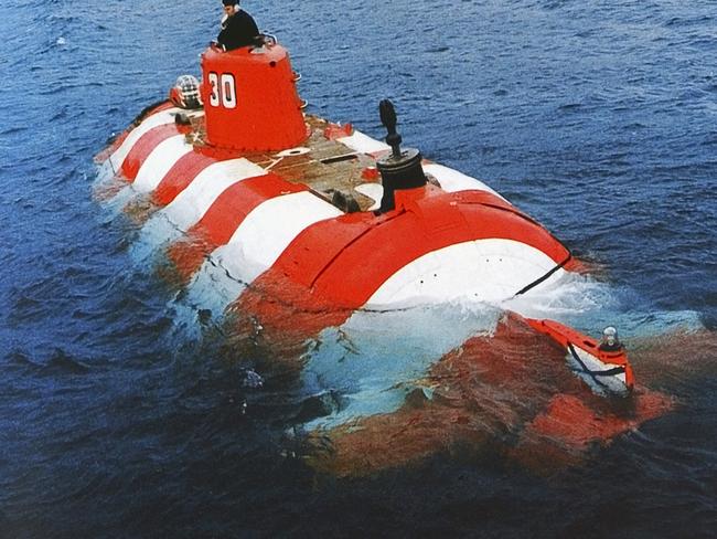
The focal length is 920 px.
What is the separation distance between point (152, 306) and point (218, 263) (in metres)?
1.12

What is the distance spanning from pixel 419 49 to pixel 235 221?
574 inches

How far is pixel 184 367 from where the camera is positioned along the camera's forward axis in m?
10.4

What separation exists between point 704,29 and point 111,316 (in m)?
16.4

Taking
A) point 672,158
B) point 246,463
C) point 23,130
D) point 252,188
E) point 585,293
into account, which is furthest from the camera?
point 23,130

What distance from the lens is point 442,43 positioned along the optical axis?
25.2 metres

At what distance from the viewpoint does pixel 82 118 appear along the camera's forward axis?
74.1ft

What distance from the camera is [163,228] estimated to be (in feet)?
43.9

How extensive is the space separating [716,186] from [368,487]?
27.6 feet

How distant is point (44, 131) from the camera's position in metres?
21.9

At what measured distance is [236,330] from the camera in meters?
10.6

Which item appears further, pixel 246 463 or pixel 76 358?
pixel 76 358

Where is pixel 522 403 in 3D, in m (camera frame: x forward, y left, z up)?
(8.36, -1.49, -1.22)

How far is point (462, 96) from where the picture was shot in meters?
20.5

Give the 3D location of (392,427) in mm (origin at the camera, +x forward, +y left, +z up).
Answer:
(8320, -305, -1434)

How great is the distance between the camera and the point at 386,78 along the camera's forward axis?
901 inches

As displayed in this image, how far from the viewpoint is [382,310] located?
31.4 ft

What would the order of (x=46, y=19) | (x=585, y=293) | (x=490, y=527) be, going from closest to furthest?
(x=490, y=527), (x=585, y=293), (x=46, y=19)

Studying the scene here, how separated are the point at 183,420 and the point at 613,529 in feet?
14.5

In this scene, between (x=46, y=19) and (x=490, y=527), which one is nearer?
(x=490, y=527)

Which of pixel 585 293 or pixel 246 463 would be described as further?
pixel 585 293

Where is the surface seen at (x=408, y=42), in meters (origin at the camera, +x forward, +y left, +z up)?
(25.94, -1.42, 6.40)

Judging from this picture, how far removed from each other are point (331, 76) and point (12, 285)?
12360 mm
